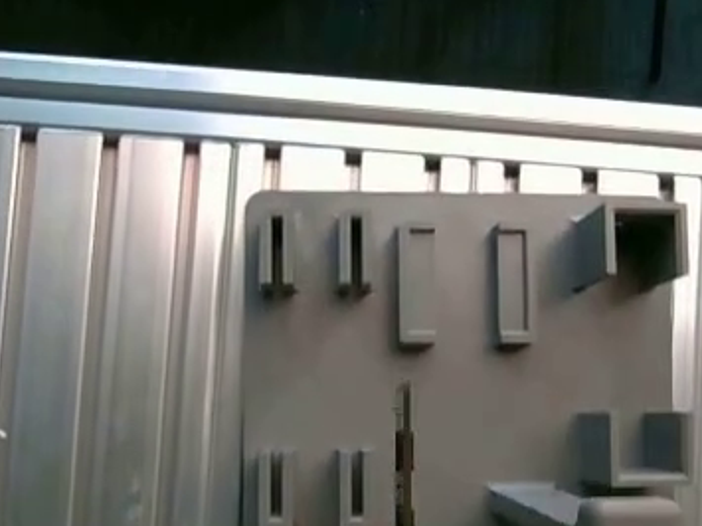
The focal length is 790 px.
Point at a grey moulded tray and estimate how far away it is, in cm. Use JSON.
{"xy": [521, 309], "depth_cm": 36.6}
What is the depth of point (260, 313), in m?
0.371
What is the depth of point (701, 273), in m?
0.388
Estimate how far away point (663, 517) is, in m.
0.237
